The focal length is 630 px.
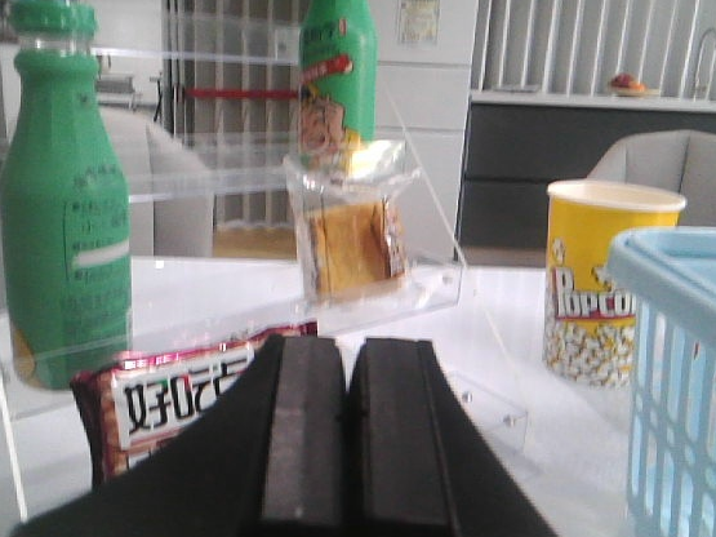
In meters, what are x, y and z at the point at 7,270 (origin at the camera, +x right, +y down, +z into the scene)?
(-0.189, 0.001, 0.342)

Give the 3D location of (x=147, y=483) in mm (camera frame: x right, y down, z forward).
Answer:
(-23, 24, 71)

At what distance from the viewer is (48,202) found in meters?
0.32

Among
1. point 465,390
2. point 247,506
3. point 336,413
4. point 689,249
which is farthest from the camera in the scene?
point 465,390

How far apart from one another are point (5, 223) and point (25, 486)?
202 millimetres

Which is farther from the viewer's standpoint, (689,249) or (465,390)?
(465,390)

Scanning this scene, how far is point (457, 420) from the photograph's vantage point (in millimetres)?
91

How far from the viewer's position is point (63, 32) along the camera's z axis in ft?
1.02

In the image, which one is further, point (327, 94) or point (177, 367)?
point (327, 94)

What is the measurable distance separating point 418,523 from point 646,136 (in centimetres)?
179.3

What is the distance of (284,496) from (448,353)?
0.61 m

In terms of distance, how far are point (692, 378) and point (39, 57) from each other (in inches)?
14.58

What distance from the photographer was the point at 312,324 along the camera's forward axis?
0.40m

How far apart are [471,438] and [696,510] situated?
0.32m

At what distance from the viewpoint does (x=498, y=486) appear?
0.254ft

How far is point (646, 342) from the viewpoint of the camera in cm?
38.9

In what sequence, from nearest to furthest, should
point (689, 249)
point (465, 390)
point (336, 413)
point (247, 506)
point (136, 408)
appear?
point (247, 506) < point (336, 413) < point (136, 408) < point (689, 249) < point (465, 390)

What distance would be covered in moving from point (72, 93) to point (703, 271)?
1.298ft

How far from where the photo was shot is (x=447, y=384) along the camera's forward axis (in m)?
0.10

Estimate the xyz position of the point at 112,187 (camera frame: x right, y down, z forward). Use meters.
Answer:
(-0.134, -0.044, 0.343)

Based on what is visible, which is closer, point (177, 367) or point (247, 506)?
point (247, 506)

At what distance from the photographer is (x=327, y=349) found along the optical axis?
0.11 metres

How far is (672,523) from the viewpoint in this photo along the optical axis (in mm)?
370
